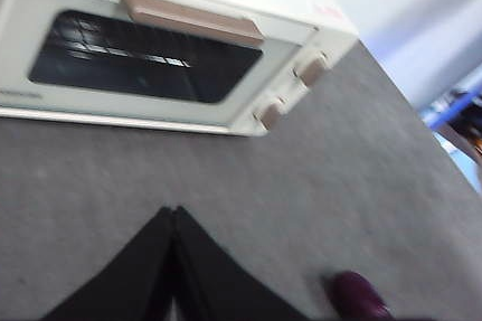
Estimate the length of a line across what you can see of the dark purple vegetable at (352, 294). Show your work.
True size ≈ 4.9 cm
Edges: (329, 294), (378, 294)
Size in pixels = 378 − 329 = 49 px
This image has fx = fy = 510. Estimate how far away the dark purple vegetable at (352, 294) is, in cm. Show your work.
Distance from the camera = focal length × true size ÷ size in pixels = 510 × 4.9 ÷ 49 = 51.0 cm
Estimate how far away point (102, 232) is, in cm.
46.3
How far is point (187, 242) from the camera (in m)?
0.11
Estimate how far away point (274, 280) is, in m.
0.53
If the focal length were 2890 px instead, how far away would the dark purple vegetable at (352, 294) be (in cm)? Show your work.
Distance from the camera = focal length × true size ÷ size in pixels = 2890 × 4.9 ÷ 49 = 289.0 cm
